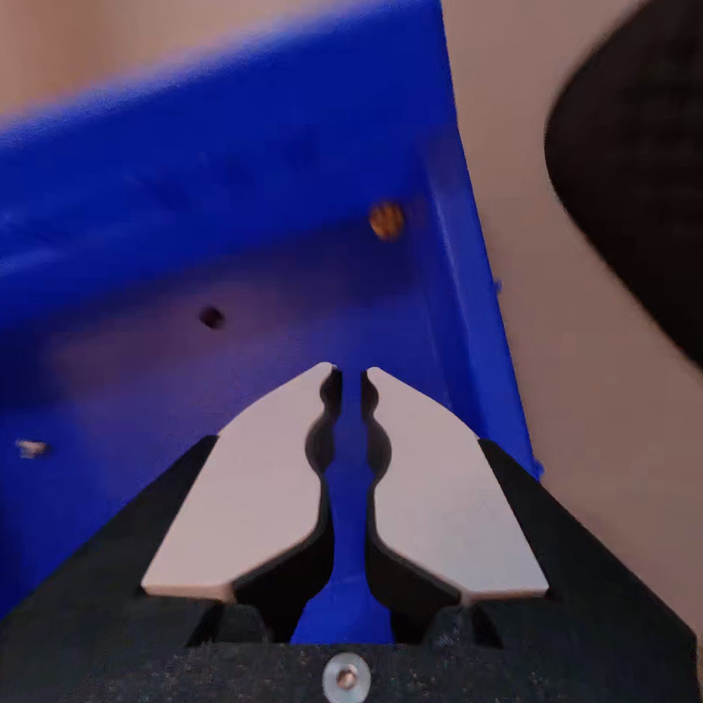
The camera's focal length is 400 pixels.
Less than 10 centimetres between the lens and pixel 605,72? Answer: No
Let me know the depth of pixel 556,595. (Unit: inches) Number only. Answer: 2.3
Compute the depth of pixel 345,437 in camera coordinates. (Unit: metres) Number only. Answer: 0.207
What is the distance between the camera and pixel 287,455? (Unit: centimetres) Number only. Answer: 8.7
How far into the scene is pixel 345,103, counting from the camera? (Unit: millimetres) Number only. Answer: 127
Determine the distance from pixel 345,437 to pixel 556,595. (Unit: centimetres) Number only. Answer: 15.3
